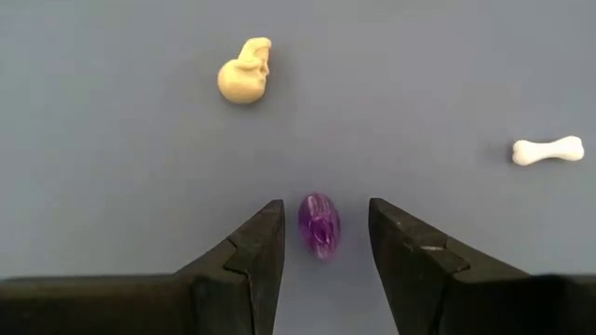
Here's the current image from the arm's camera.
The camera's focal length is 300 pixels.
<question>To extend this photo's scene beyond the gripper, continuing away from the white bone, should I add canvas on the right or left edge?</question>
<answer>left</answer>
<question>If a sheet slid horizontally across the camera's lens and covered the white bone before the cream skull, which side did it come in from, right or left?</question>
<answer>right</answer>
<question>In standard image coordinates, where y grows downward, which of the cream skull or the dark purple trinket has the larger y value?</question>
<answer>the dark purple trinket</answer>
